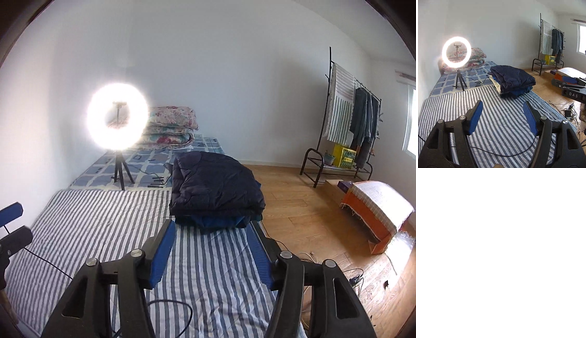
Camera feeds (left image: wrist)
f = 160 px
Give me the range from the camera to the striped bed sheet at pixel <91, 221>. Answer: 45.0 centimeters.
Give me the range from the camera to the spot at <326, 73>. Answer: 124.0 centimeters.
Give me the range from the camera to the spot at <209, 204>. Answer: 41.6 centimeters.
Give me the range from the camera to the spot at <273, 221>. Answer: 100.2 centimeters.
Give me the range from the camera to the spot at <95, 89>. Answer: 86.0 centimeters.
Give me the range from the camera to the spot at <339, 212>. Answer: 108.5 centimeters.
